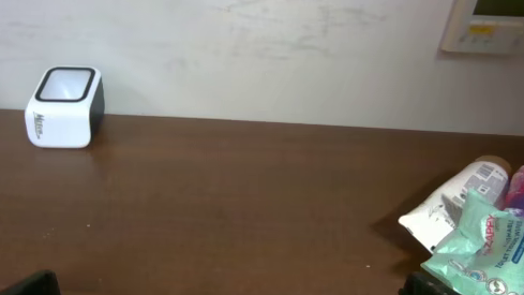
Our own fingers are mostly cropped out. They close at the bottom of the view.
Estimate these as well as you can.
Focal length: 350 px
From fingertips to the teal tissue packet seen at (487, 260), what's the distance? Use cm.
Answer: 29.3 cm.
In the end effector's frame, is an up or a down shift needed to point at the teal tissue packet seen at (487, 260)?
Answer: Down.
